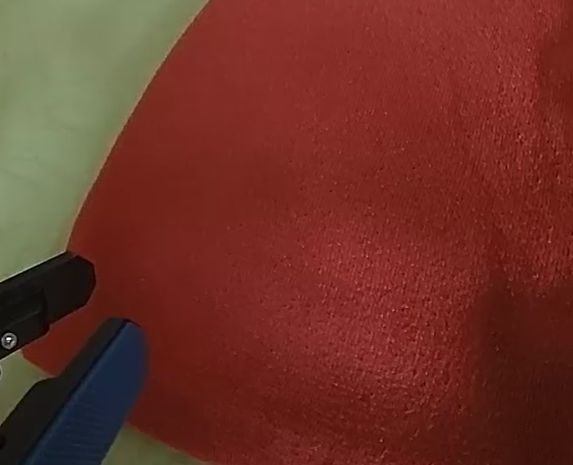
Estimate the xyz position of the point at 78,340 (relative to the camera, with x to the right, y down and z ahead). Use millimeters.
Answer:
(-88, 46, 218)

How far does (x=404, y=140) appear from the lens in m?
0.188

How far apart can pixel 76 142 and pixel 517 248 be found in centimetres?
27.8

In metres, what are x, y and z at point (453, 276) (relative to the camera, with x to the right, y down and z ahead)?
(0.048, 0.013, 0.156)

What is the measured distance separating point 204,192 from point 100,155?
5.12 inches

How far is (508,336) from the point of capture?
13.9 centimetres

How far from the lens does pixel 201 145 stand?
0.227 meters

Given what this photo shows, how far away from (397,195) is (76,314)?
5.65 inches

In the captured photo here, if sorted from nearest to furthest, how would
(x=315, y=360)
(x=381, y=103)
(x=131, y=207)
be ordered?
1. (x=315, y=360)
2. (x=381, y=103)
3. (x=131, y=207)

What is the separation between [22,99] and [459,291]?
14.72 inches

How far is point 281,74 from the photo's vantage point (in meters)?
0.226

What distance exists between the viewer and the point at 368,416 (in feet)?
0.491

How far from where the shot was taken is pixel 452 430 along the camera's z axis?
136 mm

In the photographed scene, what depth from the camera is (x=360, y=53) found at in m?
0.213

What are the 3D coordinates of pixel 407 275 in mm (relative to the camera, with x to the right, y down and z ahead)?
(36, 13, 164)

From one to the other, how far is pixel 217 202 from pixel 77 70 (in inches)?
9.59

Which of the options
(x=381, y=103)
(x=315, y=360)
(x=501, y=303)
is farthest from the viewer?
(x=381, y=103)

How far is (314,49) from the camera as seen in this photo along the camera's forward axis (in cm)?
22.4

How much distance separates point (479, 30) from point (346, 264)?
113 mm

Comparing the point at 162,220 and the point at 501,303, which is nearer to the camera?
the point at 501,303

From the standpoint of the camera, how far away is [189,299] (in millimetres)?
197

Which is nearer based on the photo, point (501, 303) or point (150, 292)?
point (501, 303)
